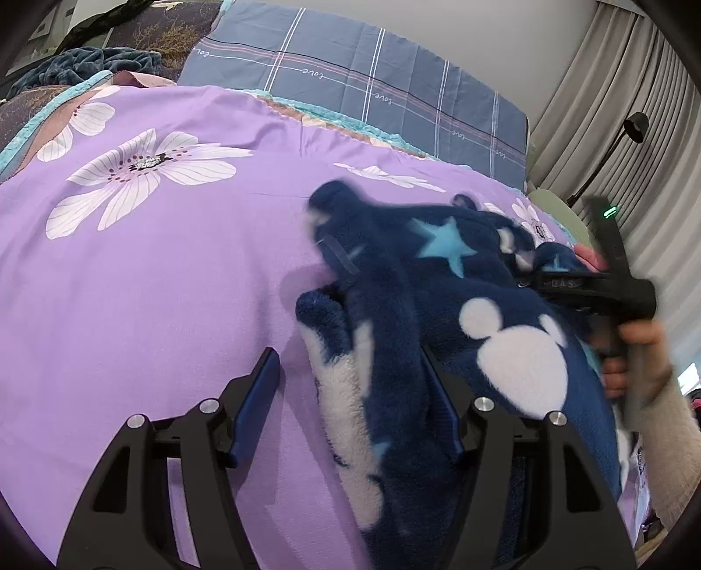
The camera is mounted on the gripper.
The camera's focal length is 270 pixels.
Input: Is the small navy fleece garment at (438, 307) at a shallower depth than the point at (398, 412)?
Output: No.
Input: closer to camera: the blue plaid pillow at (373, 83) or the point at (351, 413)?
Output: Pretty sure it's the point at (351, 413).
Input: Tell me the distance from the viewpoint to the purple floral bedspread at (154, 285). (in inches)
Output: Close to 4.7 inches.
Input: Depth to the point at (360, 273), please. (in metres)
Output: 0.119 metres, roughly.
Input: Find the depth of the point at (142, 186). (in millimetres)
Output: 173 millimetres or so.
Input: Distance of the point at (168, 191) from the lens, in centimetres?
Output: Approximately 17.3 centimetres.
